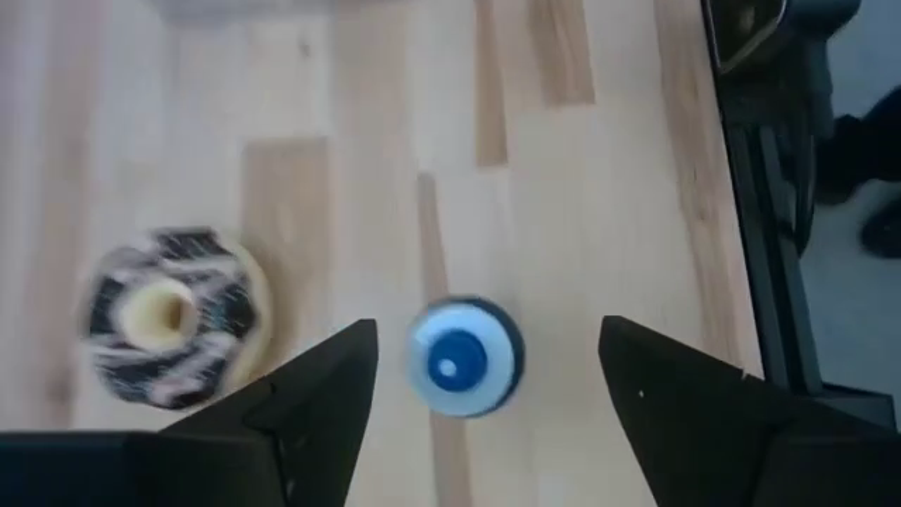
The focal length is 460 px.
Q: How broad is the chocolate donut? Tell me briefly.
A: To grasp the chocolate donut, the gripper must open about 7.8 cm.
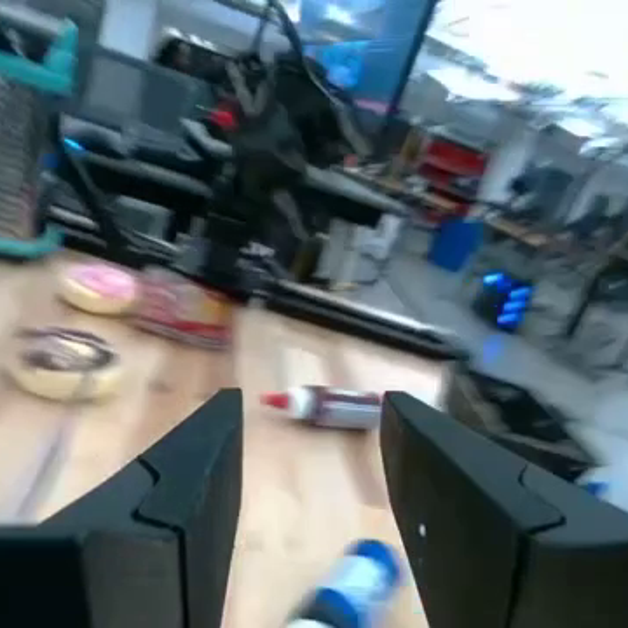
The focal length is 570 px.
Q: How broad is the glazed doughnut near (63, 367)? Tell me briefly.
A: To grasp the glazed doughnut near (63, 367), the gripper must open about 7.7 cm.
